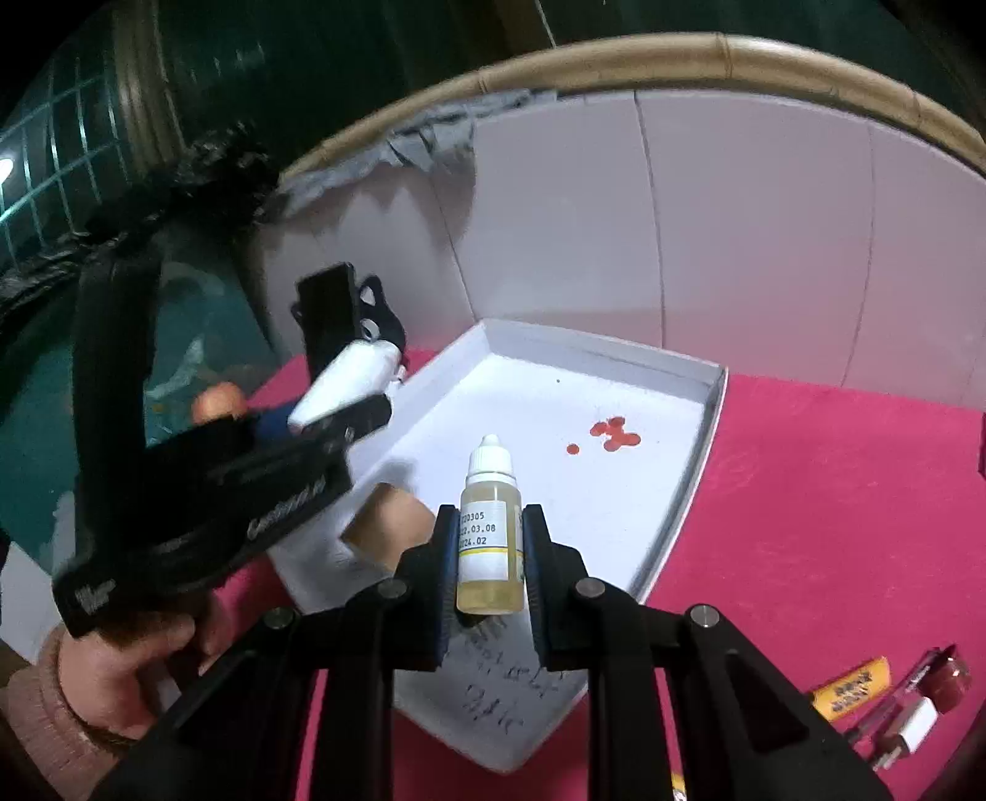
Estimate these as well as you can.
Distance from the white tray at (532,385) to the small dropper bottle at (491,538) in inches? 10.4
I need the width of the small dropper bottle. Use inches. 0.7
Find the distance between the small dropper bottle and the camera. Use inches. 4.0
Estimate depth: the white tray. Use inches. 14.0
